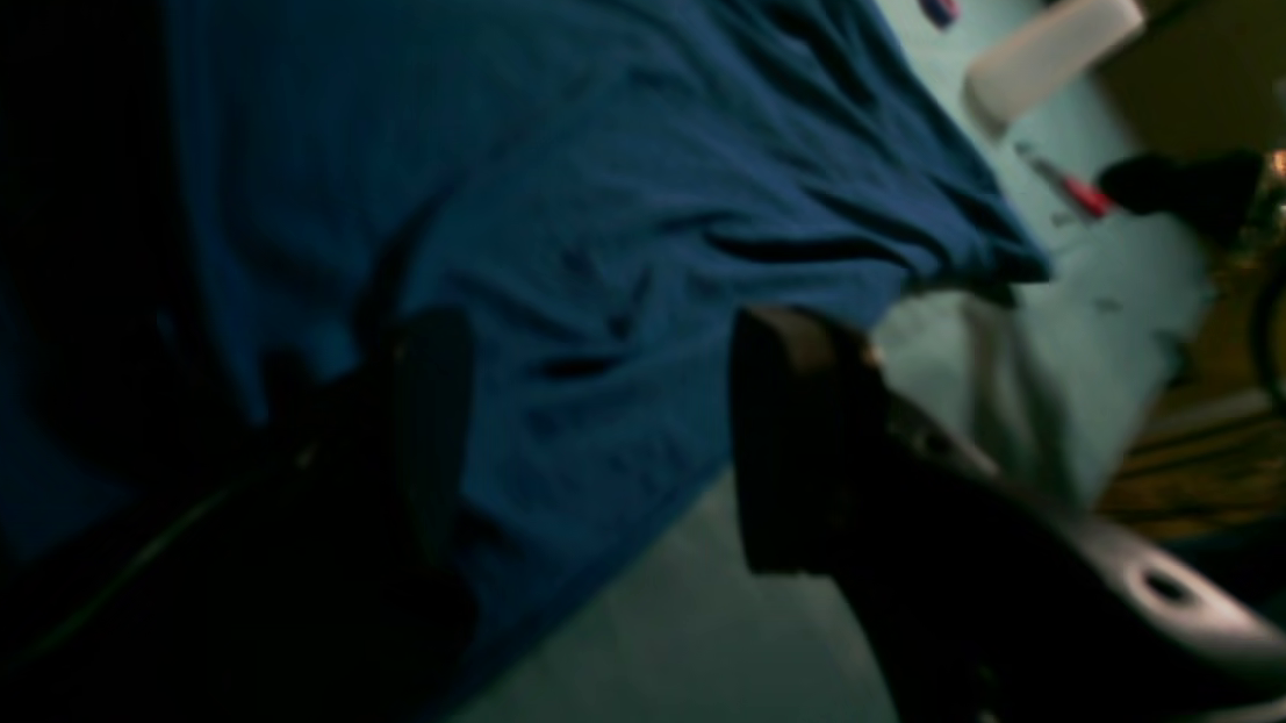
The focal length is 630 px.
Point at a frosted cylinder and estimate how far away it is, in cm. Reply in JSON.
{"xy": [1091, 21], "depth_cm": 57.3}
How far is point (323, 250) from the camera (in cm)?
19.9
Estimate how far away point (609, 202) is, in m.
0.28
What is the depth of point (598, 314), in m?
0.25
